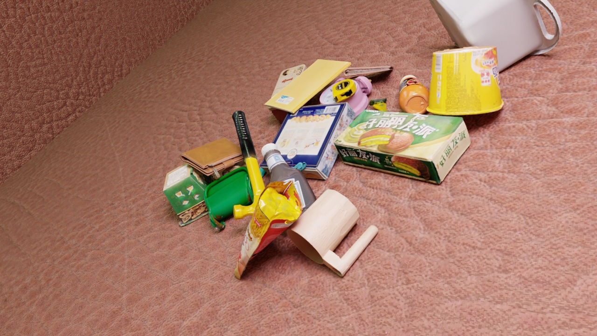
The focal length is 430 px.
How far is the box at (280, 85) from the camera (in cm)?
121.3
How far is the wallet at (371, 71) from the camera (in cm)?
108.5
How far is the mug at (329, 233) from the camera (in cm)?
73.0
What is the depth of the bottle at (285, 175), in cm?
86.3
